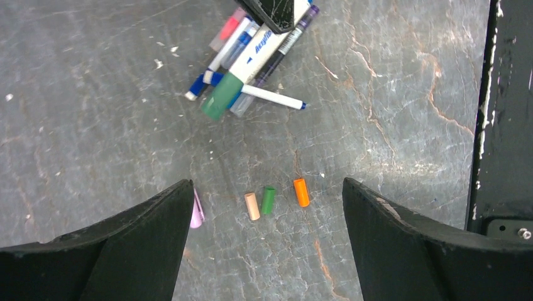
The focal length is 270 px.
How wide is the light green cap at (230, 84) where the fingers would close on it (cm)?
1.2 centimeters

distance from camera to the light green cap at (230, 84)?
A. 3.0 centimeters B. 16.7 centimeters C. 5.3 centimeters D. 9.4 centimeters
B. 16.7 centimeters

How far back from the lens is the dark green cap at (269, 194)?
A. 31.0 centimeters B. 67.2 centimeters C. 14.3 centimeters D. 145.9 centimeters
A. 31.0 centimeters

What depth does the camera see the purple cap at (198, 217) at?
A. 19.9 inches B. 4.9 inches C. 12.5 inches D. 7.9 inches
C. 12.5 inches

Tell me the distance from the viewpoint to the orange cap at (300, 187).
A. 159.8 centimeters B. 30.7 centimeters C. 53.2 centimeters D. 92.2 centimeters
B. 30.7 centimeters

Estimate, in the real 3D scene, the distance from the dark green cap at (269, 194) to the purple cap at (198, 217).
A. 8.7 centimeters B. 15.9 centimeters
A. 8.7 centimeters

